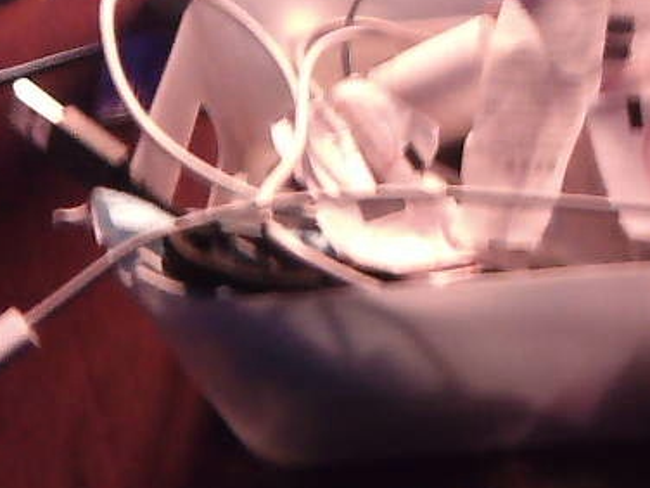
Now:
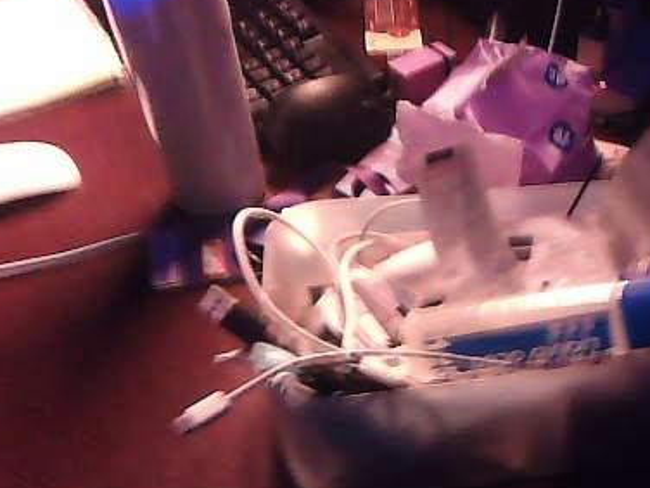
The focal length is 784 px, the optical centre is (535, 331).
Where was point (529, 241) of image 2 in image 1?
[631, 26]
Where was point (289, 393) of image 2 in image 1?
[144, 288]
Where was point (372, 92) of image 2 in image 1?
out of view
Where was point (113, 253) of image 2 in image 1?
[51, 69]
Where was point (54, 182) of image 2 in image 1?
out of view
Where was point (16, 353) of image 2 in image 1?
out of view
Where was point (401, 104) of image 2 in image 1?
out of view
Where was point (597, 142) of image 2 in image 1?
out of view
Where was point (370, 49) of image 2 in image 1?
out of view
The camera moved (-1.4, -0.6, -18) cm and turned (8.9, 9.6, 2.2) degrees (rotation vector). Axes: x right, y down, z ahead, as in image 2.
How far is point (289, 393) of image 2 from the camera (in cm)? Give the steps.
Same point in image 1: (144, 288)
Lens distortion: small
With the camera's turn undone = (144, 288) rotated by (-8.9, -9.6, -2.2) degrees = (-39, 432)
Parallax in x = -39 - 289 = -328 px
Pixels from centre = -39 - 535 = -574 px
Depth = (focal length * move right - pixels from centre * move ahead) / parallax = (784 * (-1.4) - (-574) * (-18)) / (-328) = (-1097.6 - 10332) / (-328) = -11429.6 / (-328) = 34.8 cm
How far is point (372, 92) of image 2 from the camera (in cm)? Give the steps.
Same point in image 1: out of view, so can't triangulate
Estimated depth ~ 62.9 cm
